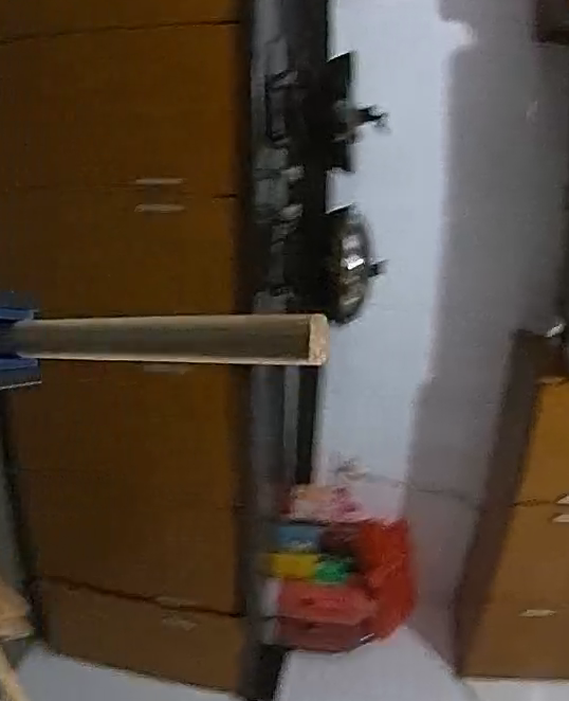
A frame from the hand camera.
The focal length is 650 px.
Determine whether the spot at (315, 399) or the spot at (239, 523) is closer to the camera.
the spot at (239, 523)
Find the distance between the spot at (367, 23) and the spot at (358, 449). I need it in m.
1.35 meters
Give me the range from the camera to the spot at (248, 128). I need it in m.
1.33 meters
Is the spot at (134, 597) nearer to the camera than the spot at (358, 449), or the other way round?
the spot at (134, 597)
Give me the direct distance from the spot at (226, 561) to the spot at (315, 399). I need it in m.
0.64 meters
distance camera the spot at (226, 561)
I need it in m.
1.73 meters
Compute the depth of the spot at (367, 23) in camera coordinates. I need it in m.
1.72 meters
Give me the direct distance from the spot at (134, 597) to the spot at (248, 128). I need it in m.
1.37 meters
